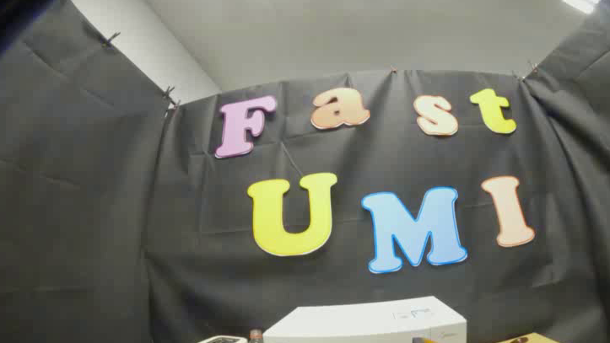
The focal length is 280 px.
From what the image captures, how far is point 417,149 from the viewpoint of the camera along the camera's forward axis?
3.424 ft

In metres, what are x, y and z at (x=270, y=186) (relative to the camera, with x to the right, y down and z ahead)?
(-0.137, 0.065, 1.063)

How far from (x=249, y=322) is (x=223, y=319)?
10.9 centimetres

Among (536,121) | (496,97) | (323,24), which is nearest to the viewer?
(536,121)

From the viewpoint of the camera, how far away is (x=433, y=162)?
3.279ft

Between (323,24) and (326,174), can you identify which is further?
(323,24)

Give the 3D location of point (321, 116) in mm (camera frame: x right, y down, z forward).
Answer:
(67, -290, 1226)

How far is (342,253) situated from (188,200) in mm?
692

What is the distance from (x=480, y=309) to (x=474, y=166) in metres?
0.650

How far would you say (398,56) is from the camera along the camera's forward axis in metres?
2.352

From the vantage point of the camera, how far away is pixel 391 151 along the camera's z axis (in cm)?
106.1

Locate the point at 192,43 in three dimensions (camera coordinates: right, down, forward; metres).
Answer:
(-1.229, -1.614, 2.422)

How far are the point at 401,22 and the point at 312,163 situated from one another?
196.8 centimetres

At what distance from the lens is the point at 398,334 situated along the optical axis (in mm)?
409

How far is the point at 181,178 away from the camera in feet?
3.775

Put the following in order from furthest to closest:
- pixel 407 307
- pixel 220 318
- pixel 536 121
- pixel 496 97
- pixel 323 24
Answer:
1. pixel 323 24
2. pixel 496 97
3. pixel 536 121
4. pixel 220 318
5. pixel 407 307

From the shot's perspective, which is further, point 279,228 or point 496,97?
point 496,97

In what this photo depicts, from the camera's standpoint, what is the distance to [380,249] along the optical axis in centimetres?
87.5

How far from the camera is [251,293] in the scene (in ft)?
2.854

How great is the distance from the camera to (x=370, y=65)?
2.555 metres

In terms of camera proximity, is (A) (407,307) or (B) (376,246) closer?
(A) (407,307)

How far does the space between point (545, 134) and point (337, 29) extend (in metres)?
2.061

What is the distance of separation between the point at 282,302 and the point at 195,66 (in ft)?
9.213
